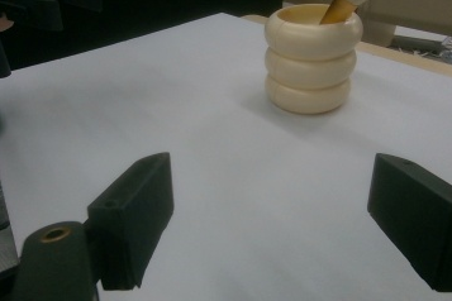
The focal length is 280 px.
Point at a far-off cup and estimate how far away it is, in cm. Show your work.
Pixel: (309, 57)
Edges: (265, 58), (355, 58)
Apparent size = 355 - 265 = 90 px
Actual size ≈ 9.7 cm
Depth = focal length * actual size / apparent size = 280 * 9.7 / 90 = 30.2 cm
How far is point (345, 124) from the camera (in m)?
0.307
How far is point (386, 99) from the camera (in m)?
0.341
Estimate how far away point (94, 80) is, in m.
0.420
